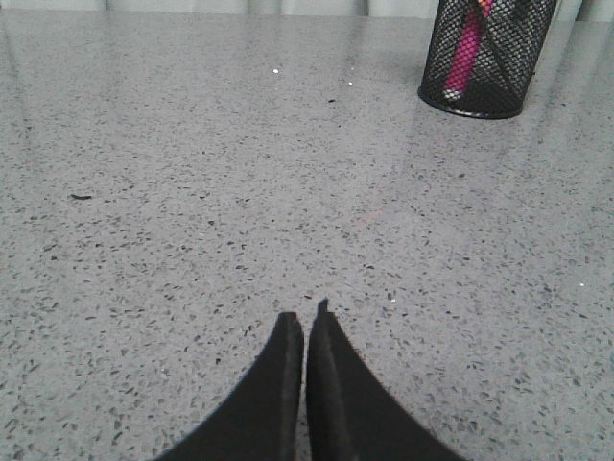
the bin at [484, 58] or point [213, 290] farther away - The bin at [484, 58]
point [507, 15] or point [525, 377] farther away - Point [507, 15]
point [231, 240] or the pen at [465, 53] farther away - The pen at [465, 53]
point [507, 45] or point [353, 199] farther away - Point [507, 45]
